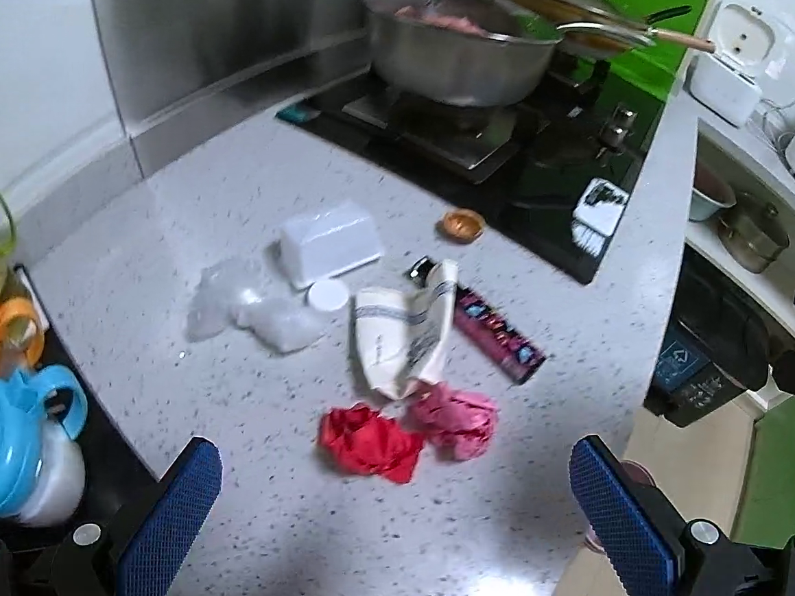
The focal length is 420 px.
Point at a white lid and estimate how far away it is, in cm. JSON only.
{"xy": [328, 296], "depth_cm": 31.9}
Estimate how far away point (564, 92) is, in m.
0.616
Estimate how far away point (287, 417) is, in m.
0.276
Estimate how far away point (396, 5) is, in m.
0.421
